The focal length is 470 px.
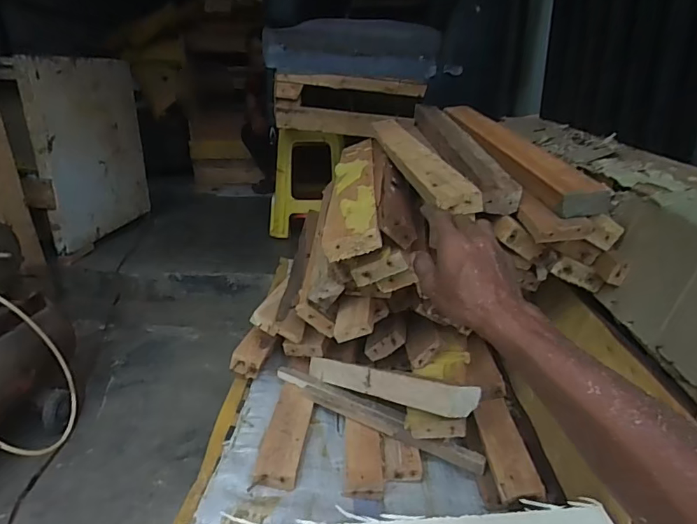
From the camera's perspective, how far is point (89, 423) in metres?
1.112

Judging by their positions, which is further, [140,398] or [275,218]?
[275,218]

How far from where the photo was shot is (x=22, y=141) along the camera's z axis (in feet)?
4.831

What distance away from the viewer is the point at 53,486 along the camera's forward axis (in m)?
0.952

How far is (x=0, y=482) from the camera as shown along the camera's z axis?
0.897 metres

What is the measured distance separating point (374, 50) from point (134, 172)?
1154 millimetres

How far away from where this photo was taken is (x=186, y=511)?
629 millimetres

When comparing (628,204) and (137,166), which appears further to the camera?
(137,166)

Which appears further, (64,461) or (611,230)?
(64,461)

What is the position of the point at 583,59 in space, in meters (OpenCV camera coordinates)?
(0.526, -0.451, 1.042)

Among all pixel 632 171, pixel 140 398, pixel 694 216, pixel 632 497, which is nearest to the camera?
pixel 632 497

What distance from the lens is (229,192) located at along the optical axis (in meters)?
2.787

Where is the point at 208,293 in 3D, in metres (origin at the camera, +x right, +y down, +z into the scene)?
(-0.492, 0.112, 1.645)

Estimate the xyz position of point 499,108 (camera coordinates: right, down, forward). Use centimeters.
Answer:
(44.6, -45.2, 137.9)

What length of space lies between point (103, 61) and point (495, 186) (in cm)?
166.3

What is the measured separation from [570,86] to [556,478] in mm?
886

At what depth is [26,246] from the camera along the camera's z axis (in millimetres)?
1455

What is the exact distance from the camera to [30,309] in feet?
3.359

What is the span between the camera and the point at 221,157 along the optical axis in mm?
2779

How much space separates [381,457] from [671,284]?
456 millimetres

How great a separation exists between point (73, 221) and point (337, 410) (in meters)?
1.367

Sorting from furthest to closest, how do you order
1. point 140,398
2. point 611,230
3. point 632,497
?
point 140,398 → point 611,230 → point 632,497

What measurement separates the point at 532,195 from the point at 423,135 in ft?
1.604
